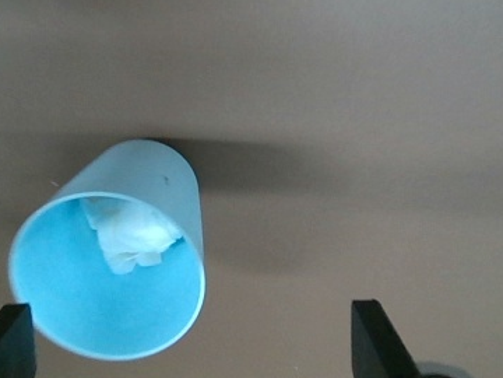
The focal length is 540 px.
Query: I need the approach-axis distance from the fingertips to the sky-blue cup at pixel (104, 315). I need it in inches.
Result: 3.0 inches.
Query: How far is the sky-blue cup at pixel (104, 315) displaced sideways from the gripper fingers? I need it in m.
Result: Left: 0.045 meters.
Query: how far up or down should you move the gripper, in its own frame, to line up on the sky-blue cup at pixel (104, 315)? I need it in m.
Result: Down: 0.041 meters.
